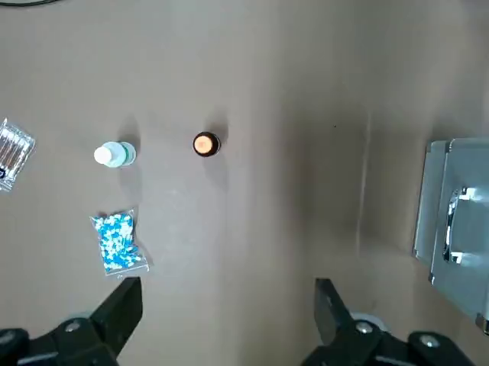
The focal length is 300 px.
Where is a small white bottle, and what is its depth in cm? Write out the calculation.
Location: (115, 155)
Edges: (115, 141), (115, 168)
Size in the image = 168 - 141 = 27 px
Physical size ≈ 4.8 cm
Distance from the camera = focal length * physical size / size in the image = 300 * 4.8 / 27 = 53.3 cm
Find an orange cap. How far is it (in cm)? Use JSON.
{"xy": [205, 145], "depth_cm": 49.5}
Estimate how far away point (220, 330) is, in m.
0.648
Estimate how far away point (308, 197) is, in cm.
61.2
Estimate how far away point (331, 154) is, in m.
0.601
